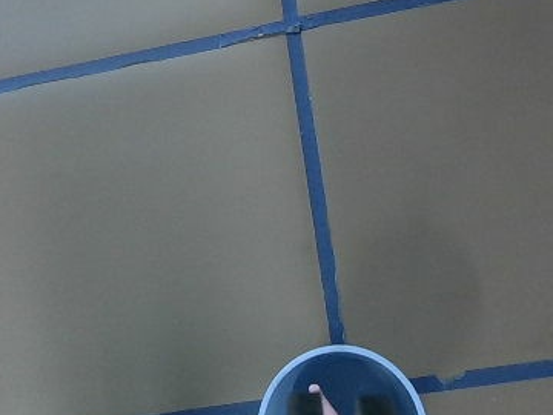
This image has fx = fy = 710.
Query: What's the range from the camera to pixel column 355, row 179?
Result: roughly 17.6 in
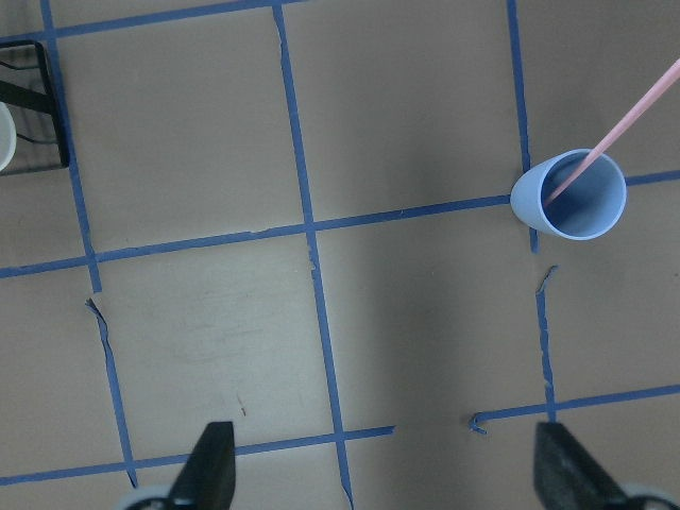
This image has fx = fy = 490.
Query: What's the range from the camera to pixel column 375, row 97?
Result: roughly 20.5 in
